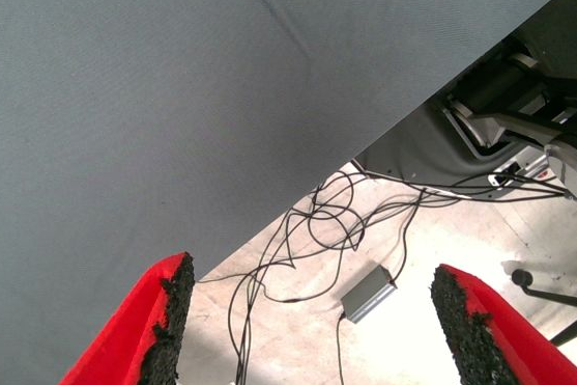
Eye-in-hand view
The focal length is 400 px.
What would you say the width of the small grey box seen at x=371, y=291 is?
0.09m
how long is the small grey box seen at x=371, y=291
0.22m
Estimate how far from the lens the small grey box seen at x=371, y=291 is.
1.43m
